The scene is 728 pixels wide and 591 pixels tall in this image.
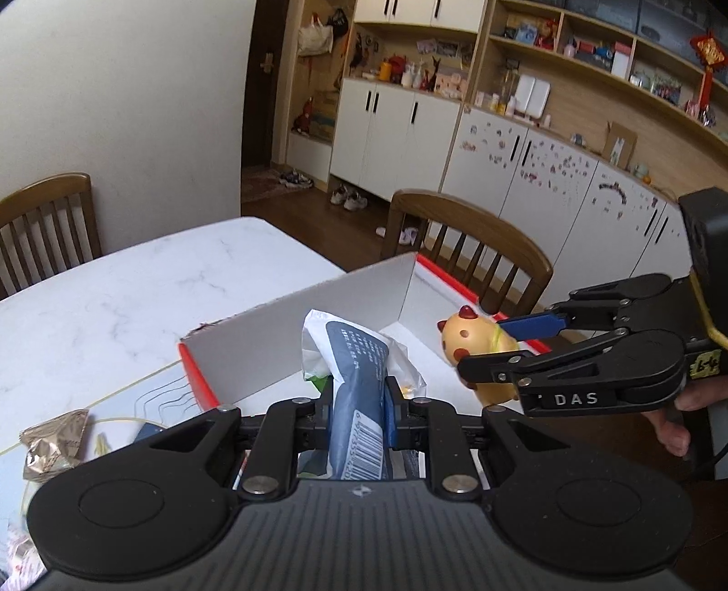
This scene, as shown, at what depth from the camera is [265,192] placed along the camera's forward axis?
2.527 m

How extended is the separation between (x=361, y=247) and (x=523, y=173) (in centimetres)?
109.5

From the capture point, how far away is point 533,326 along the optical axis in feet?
0.725

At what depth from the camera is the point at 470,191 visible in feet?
6.024

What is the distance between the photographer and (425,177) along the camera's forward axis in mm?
2011

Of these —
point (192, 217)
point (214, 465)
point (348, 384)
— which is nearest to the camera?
point (214, 465)

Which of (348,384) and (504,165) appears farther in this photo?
(504,165)

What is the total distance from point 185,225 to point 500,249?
111.5 cm

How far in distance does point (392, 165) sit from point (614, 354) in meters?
2.235

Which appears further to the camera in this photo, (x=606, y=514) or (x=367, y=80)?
(x=367, y=80)

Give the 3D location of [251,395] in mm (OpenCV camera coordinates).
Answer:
(-112, 96, 330)

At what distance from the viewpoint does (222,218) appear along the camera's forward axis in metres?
1.298

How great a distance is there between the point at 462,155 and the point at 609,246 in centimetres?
97.0

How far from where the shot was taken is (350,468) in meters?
0.094

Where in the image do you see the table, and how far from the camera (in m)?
[137,291], 0.416 m

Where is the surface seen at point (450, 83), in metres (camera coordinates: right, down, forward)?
(0.570, -1.395, 1.790)

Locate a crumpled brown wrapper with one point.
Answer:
(55,446)

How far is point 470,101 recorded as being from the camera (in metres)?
1.646

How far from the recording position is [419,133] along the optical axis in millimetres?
1906

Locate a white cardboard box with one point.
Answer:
(261,348)
